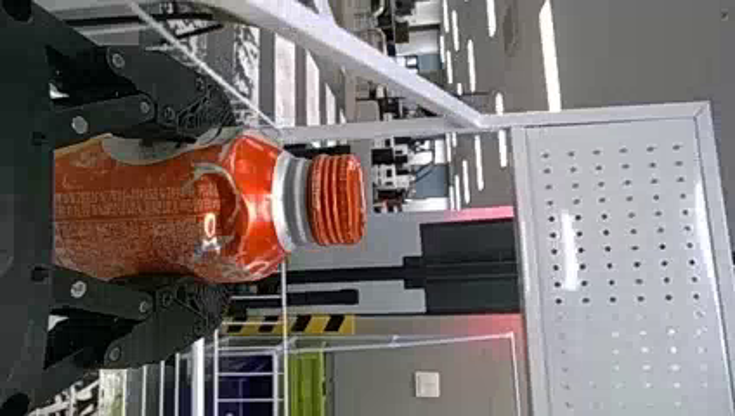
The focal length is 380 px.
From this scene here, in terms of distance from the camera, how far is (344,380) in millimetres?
2003

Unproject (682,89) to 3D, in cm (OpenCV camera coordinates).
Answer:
(180.3, -67.3, 213.1)

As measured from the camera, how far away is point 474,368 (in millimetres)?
1883

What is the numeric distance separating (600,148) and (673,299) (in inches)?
6.18

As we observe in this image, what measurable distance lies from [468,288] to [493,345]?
764mm

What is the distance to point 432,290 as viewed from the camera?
132.8cm

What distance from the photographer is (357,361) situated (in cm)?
200.4

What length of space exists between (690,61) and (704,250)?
2.422 m

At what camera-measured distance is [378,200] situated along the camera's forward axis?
27.120ft

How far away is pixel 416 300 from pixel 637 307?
61.99 inches

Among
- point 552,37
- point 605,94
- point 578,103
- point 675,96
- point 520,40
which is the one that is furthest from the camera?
point 520,40

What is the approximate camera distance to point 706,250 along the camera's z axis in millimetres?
351

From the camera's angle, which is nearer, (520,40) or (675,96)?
(675,96)

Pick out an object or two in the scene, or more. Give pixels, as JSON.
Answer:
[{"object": "orange bottle", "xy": [139, 208]}]

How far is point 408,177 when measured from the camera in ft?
26.796

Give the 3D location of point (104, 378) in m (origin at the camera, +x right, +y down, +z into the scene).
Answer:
(-0.289, 0.189, 0.408)

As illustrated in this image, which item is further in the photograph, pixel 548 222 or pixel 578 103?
pixel 578 103

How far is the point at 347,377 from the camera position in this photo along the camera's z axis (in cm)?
200.3
